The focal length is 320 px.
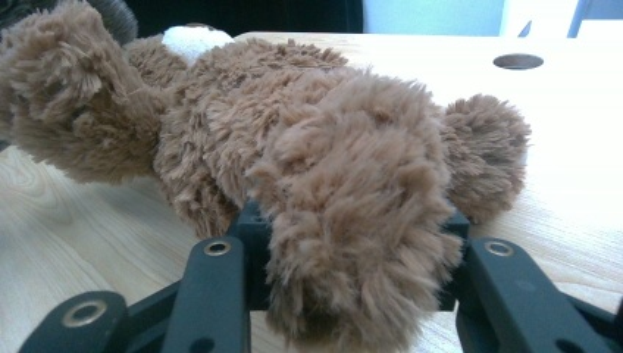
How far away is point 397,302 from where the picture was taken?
0.07m

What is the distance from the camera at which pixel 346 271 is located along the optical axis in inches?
2.69

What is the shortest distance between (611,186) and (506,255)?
206 mm

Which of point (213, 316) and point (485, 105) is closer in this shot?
point (213, 316)

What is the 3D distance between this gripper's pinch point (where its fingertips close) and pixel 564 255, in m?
0.15

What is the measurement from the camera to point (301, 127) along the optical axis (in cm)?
8.2

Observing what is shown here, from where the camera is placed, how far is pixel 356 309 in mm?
68

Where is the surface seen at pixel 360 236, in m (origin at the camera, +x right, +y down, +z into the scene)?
(0.011, 0.013, 0.069)

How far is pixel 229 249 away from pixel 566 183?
238 mm

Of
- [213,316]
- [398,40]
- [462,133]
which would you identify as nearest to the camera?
[213,316]

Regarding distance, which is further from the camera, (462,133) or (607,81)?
(607,81)

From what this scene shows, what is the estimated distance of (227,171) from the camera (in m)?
0.10

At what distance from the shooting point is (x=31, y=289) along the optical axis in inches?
8.37

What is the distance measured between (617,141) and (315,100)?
27.2 cm

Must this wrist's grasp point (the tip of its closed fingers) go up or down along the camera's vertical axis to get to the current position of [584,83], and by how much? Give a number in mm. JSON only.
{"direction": "up", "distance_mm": 99}

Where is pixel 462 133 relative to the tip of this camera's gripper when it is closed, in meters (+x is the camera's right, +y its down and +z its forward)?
(0.073, -0.030, 0.059)

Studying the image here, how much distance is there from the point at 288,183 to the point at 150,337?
4.1cm

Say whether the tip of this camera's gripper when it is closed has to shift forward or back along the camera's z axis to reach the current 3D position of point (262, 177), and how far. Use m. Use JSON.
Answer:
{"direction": "back", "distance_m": 0.033}

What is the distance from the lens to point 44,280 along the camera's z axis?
0.713 ft

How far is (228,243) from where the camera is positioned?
2.90 inches

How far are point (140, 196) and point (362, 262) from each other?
10.43 inches

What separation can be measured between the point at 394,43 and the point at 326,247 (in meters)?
0.50

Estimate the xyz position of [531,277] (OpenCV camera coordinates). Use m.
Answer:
(0.043, 0.020, 0.061)

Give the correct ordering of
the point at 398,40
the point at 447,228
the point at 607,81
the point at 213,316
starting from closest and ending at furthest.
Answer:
the point at 213,316 < the point at 447,228 < the point at 607,81 < the point at 398,40

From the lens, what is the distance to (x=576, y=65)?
346 millimetres

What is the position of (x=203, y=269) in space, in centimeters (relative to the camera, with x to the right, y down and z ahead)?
(-2.2, 1.9, 6.4)

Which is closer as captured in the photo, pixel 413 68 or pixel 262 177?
pixel 262 177
